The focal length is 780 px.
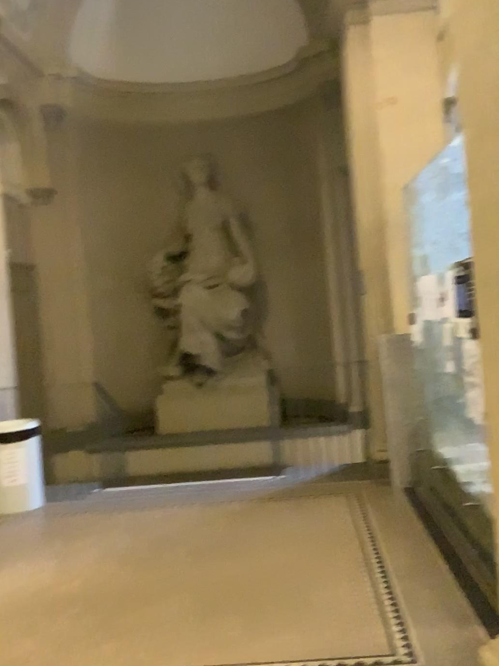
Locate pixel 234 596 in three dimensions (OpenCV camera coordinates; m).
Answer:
(-0.08, 1.41, 4.28)

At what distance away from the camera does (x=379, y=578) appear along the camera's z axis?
436 cm

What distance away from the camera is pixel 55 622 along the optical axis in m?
4.13

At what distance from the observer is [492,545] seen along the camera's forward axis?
103 inches

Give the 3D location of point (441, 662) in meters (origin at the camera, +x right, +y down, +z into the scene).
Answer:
(0.81, 1.39, 3.36)

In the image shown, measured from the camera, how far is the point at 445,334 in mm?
4101

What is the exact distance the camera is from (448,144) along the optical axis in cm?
278

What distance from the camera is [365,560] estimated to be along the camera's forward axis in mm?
4670

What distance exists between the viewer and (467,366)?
389 centimetres

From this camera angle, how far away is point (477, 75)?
95.5 inches

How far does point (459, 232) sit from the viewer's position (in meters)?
2.85

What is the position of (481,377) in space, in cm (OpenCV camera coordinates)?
(74, 14, 250)
